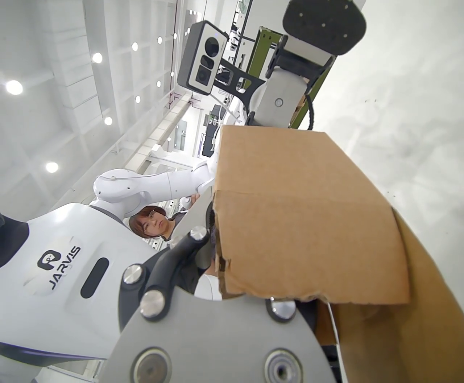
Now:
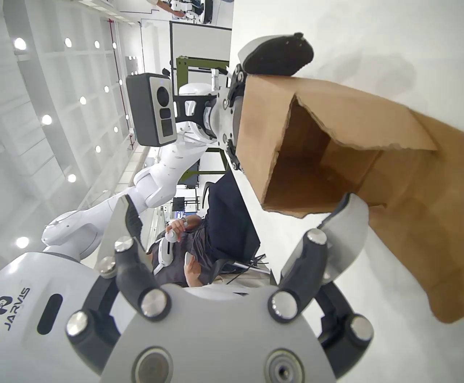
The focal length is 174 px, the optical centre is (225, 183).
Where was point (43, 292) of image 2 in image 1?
[93, 255]
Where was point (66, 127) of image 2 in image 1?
[113, 69]
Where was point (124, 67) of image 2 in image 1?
[183, 21]
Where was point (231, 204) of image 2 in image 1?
hidden
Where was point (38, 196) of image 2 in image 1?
[74, 129]
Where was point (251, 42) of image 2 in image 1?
out of view
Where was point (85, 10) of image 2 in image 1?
out of view
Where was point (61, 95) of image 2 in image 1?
[116, 36]
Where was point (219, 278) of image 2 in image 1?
hidden
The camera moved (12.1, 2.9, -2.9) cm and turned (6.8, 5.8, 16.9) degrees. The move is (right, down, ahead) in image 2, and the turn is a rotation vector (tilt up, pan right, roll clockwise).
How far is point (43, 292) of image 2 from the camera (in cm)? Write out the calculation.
In image 1: (93, 255)
Lens distortion: too large to triangulate
Depth: about 28.9 cm
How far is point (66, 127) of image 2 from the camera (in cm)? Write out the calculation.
In image 1: (113, 69)
Lens distortion: too large to triangulate
Depth: about 440.7 cm
